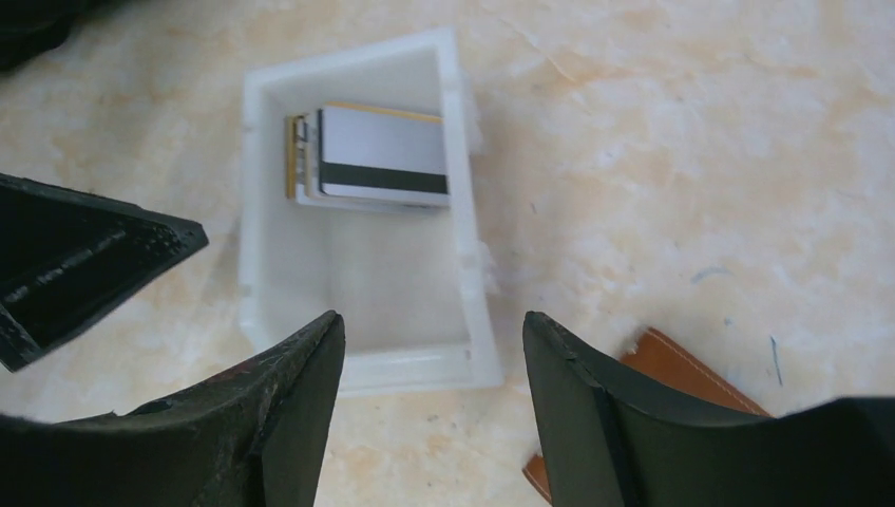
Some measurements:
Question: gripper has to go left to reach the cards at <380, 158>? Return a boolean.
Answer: true

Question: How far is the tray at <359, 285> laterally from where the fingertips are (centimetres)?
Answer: It's 5.3 cm to the left.

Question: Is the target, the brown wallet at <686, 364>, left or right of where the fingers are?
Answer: Confirmed: right.

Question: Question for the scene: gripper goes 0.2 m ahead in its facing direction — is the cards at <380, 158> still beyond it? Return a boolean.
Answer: false

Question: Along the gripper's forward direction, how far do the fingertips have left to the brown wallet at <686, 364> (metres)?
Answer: Around 0.025 m forward.

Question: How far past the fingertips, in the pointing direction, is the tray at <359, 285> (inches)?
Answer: About 3.8 in.

